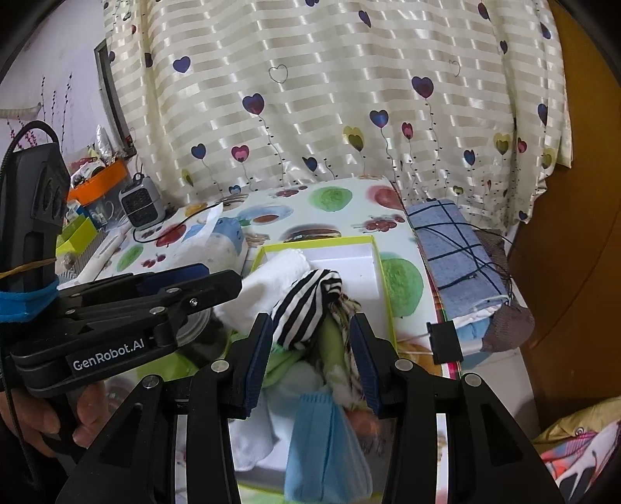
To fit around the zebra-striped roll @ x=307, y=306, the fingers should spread 3.6 centimetres.
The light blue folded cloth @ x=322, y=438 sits 11.7 centimetres from the camera.
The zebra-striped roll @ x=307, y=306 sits 18.1 centimetres from the camera.
